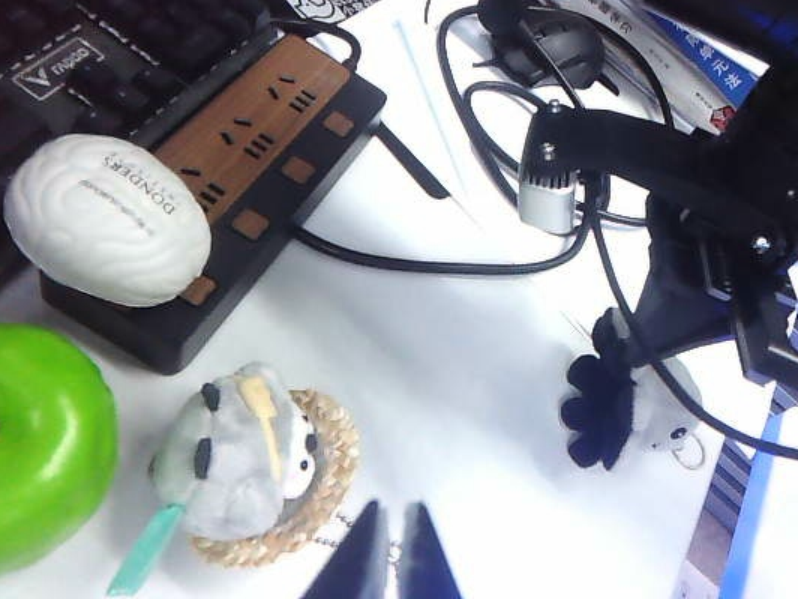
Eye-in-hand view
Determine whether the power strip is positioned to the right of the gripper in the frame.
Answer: no
